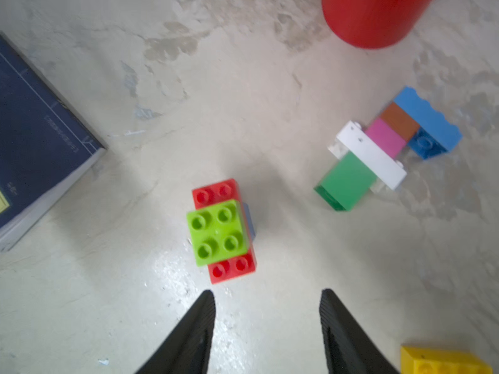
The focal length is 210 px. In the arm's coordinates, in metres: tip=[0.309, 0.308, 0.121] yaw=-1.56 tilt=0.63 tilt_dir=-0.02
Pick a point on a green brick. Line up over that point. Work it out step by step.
Green brick: pixel (215, 223)
Where the gripper would land: (266, 262)
Error right in the picture ≈ -0.032 m
Error up in the picture ≈ 0.033 m
Picture right, in the arm's axes = (cos(yaw), sin(yaw)) = (cos(-1.56), sin(-1.56)) = (0.011, -1.000)
Picture up, in the arm's axes = (-sin(yaw), cos(yaw)) = (1.000, 0.011)
Move = error right × picture right + error up × picture up = -0.032 × (0.011, -1.000) + 0.033 × (1.000, 0.011) = (0.033, 0.032) m
Goal = tip + move = (0.309, 0.308) + (0.033, 0.032) = (0.342, 0.340) m
Distance to move = √(0.033² + 0.032²) = 0.046 m
Already lined up (within 0.02 m)? 0.046 ≥ 0.02, so no
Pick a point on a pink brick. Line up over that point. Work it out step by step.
Pink brick: pixel (380, 131)
Where the gripper would land: (266, 262)
Error right in the picture ≈ 0.098 m
Error up in the picture ≈ 0.108 m
Picture right, in the arm's axes = (cos(yaw), sin(yaw)) = (cos(-1.56), sin(-1.56)) = (0.011, -1.000)
Picture up, in the arm's axes = (-sin(yaw), cos(yaw)) = (1.000, 0.011)
Move = error right × picture right + error up × picture up = 0.098 × (0.011, -1.000) + 0.108 × (1.000, 0.011) = (0.109, -0.097) m
Goal = tip + move = (0.309, 0.308) + (0.109, -0.097) = (0.418, 0.211) m
Distance to move = √(0.109² + (-0.097)²) = 0.146 m
Already lined up (within 0.02 m)? 0.146 ≥ 0.02, so no
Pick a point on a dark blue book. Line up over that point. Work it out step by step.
Dark blue book: pixel (34, 148)
Where the gripper would land: (266, 262)
Error right in the picture ≈ -0.227 m
Error up in the picture ≈ 0.100 m
Picture right, in the arm's axes = (cos(yaw), sin(yaw)) = (cos(-1.56), sin(-1.56)) = (0.011, -1.000)
Picture up, in the arm's axes = (-sin(yaw), cos(yaw)) = (1.000, 0.011)
Move = error right × picture right + error up × picture up = -0.227 × (0.011, -1.000) + 0.100 × (1.000, 0.011) = (0.098, 0.228) m
Goal = tip + move = (0.309, 0.308) + (0.098, 0.228) = (0.407, 0.536) m
Distance to move = √(0.098² + 0.228²) = 0.248 m
Already lined up (within 0.02 m)? 0.248 ≥ 0.02, so no
